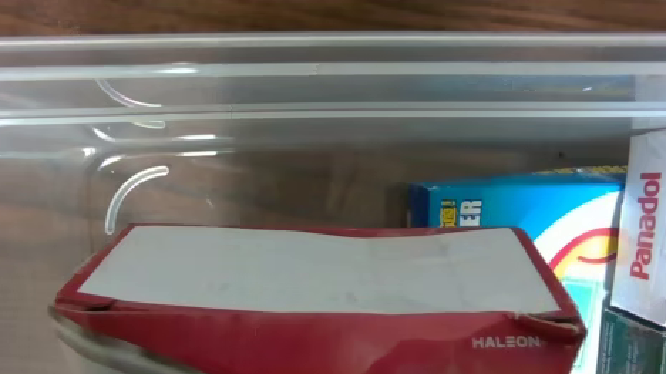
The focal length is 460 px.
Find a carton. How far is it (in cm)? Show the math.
Location: (323, 369)
Edges: (76, 369), (568, 369)
Size in pixels = 568 − 76 = 492 px
Physical size ≈ 6.3 cm
Distance from the camera = focal length × physical size ÷ size in pixels = 460 × 6.3 ÷ 492 = 5.9 cm
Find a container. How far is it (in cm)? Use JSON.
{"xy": [39, 141], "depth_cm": 15.5}
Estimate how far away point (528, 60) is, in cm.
15.8
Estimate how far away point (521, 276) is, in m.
0.069
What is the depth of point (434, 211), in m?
0.133
